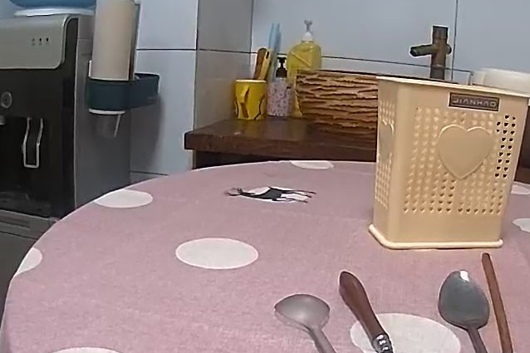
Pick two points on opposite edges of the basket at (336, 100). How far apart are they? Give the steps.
Physical span ≈ 12.1 cm
Edges: (334, 128), (338, 71)
Span in the image = √((338 - 334)² + (128 - 71)²) = 57 px
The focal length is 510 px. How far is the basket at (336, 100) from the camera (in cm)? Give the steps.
Depth = focal length · physical span / span in the image = 510 · 12.1 / 57 = 108.3 cm
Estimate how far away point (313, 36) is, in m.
1.393
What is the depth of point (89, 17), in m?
0.896
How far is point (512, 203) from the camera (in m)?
0.642
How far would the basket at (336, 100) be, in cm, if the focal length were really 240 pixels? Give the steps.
Depth = focal length · physical span / span in the image = 240 · 12.1 / 57 = 50.9 cm
